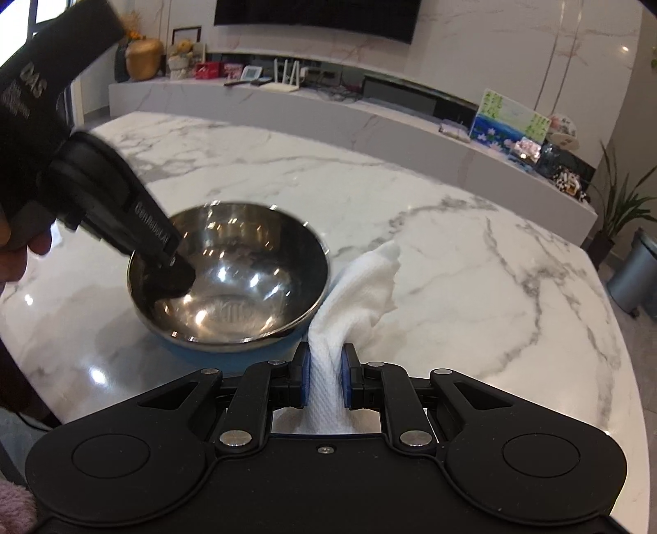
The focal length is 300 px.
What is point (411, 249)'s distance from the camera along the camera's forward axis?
1.111 feet

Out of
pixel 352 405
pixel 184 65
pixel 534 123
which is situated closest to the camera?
pixel 352 405

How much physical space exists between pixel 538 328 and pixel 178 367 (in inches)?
13.69

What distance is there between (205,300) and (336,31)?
5.477 feet

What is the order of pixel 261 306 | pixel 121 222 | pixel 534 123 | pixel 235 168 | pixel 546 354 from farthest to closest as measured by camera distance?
pixel 534 123
pixel 235 168
pixel 546 354
pixel 261 306
pixel 121 222

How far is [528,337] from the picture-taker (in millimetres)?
266

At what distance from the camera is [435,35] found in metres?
1.086

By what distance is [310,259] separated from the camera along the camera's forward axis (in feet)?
0.620

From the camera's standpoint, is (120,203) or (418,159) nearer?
(120,203)

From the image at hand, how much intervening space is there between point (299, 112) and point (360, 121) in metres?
0.313

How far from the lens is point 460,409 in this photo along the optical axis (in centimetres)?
6.5

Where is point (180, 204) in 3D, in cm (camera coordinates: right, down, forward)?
(-17.4, -8.6, 33.3)

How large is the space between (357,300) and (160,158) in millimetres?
441

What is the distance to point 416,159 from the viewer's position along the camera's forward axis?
132.0cm

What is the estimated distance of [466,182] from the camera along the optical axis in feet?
4.221

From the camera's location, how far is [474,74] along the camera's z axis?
1.138 meters

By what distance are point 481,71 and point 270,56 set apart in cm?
115.8

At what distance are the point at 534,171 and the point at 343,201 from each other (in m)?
1.329

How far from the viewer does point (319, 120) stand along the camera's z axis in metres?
1.374

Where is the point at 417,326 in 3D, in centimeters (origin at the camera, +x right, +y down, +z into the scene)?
(7.9, 4.3, 25.7)

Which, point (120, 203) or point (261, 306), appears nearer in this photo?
point (120, 203)

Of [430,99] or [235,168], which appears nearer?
[235,168]

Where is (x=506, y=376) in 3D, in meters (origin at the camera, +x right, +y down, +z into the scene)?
(0.159, 0.088, 0.228)
